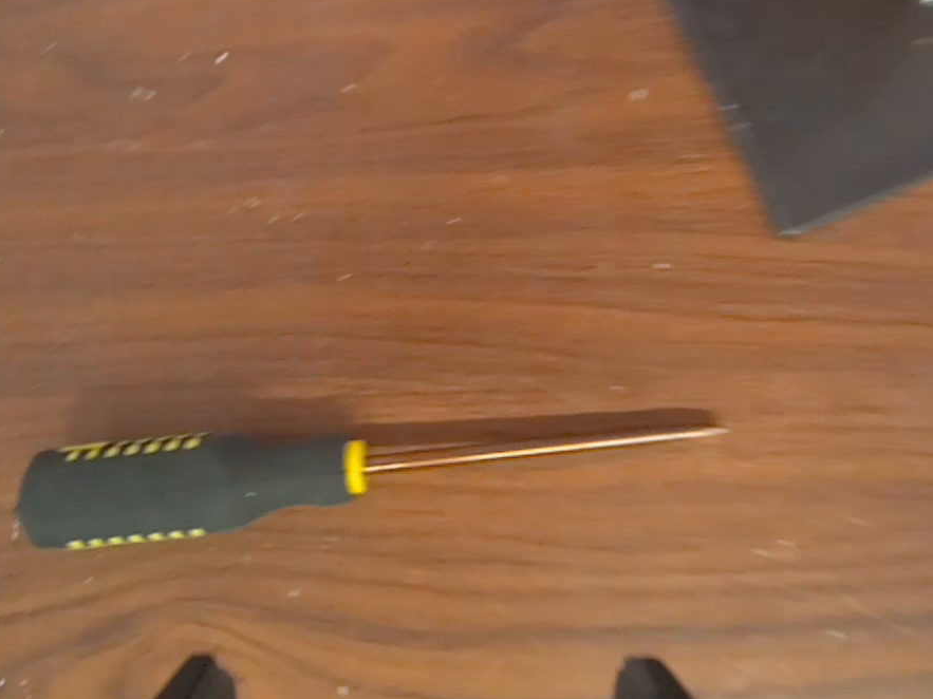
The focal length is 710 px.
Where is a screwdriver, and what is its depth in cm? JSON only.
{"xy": [190, 484], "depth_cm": 18.7}
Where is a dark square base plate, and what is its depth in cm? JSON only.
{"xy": [873, 88], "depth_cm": 19.8}
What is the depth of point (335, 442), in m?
0.20
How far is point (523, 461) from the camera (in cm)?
20.0
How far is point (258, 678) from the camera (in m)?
0.20
